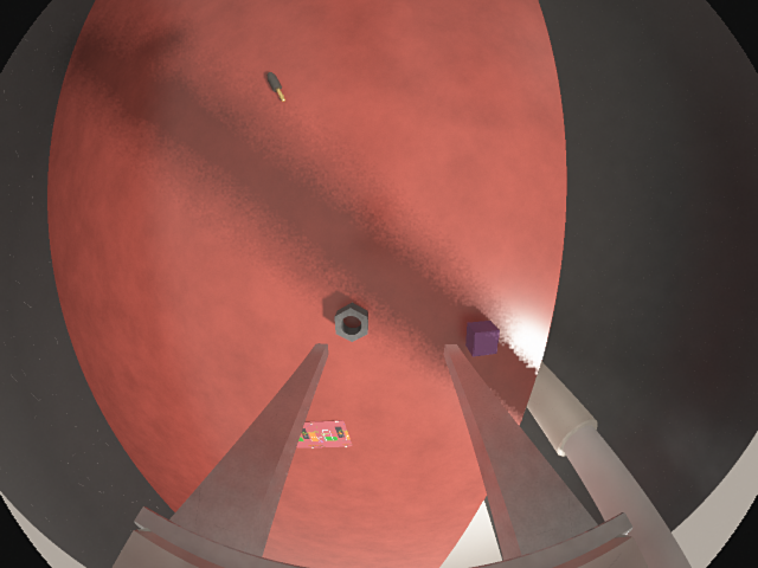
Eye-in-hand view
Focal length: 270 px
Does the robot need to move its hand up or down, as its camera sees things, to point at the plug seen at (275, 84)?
up
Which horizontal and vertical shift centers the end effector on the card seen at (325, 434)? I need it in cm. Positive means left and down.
8.1, 22.4
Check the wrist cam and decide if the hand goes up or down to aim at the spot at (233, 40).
up
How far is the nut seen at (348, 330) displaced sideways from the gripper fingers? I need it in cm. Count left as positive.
3.8
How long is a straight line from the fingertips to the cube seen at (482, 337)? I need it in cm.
16.5
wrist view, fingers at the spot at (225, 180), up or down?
up
